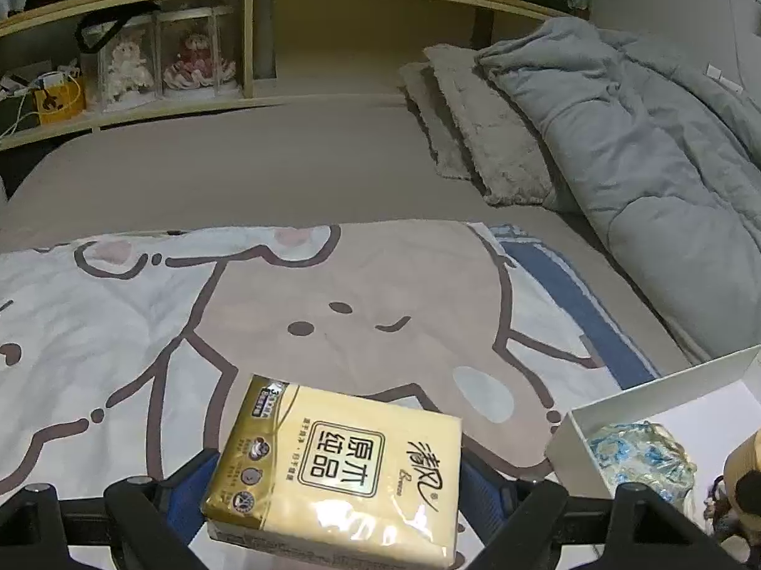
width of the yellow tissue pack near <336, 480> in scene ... 0.068 metres
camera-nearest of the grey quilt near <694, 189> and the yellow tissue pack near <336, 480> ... the yellow tissue pack
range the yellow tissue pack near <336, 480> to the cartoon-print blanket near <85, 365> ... 0.315 metres
